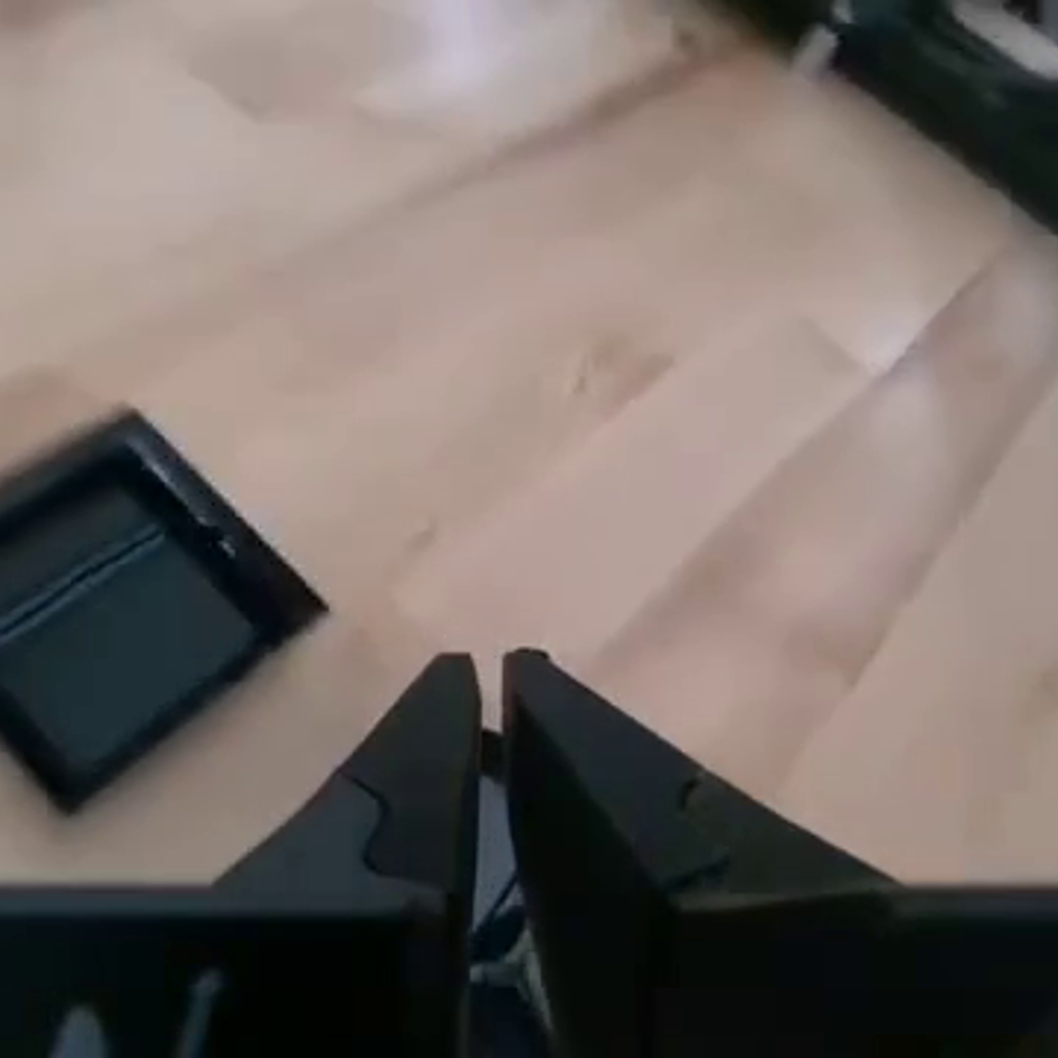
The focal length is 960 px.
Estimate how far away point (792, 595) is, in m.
0.247
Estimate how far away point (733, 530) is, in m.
0.254
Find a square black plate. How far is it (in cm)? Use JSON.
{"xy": [89, 589], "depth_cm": 19.0}
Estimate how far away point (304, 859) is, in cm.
6.2
